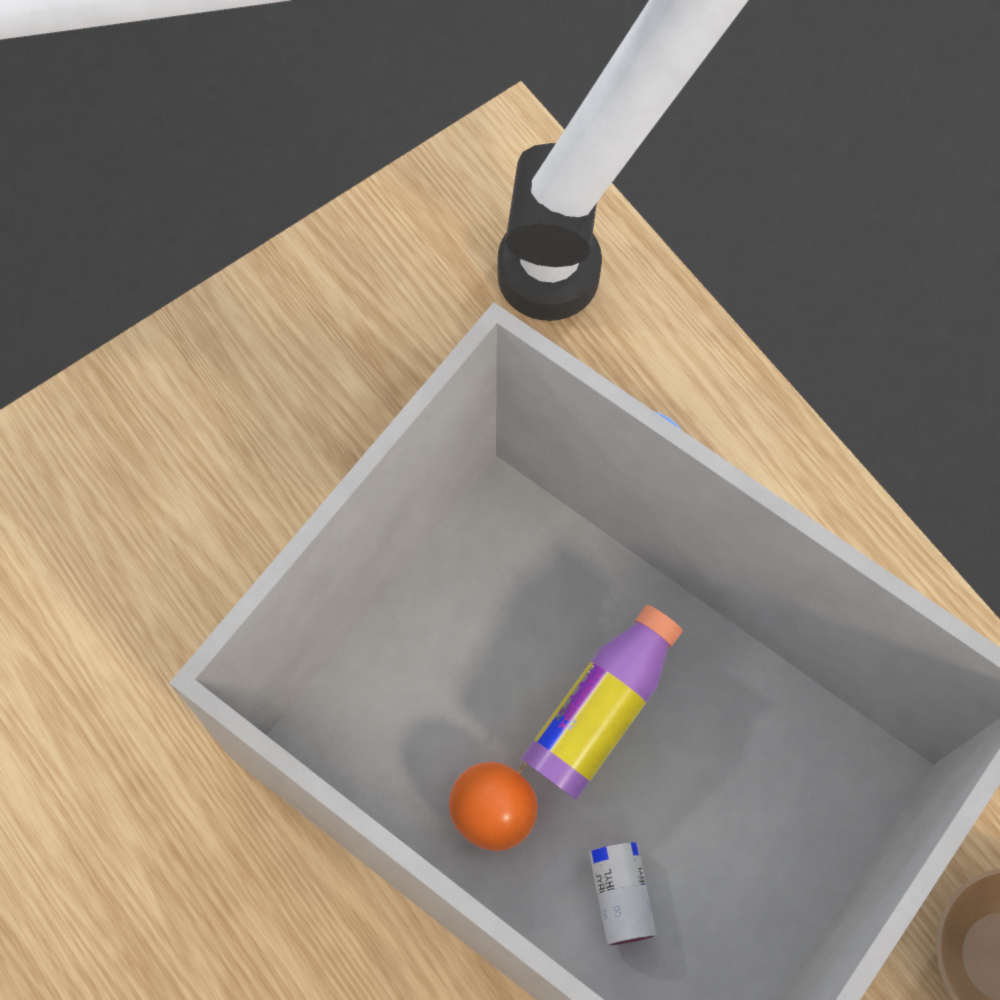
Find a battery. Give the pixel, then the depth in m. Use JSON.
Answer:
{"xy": [622, 893], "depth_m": 1.017}

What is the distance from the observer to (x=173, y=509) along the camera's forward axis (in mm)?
1145

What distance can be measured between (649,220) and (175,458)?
1.28 meters

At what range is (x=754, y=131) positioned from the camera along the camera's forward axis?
7.710 feet

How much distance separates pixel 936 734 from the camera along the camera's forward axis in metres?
1.03

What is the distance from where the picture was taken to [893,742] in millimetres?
1085

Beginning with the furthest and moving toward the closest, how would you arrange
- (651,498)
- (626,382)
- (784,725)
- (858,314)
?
1. (858,314)
2. (626,382)
3. (784,725)
4. (651,498)

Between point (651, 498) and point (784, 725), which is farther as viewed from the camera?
point (784, 725)

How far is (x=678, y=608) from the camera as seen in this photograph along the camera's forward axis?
3.668 ft

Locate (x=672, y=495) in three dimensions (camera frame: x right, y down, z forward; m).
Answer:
(0.110, -0.003, 0.994)

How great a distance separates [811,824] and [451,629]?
28.2 cm

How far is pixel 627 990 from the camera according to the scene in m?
1.03

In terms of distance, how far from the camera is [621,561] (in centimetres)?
113.0

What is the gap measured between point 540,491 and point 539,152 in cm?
24.3

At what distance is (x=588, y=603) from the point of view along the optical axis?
1.12m

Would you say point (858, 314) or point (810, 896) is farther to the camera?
point (858, 314)

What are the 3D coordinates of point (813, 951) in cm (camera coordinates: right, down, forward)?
(20.4, 29.4, 101.9)

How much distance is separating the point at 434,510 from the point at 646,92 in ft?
1.08
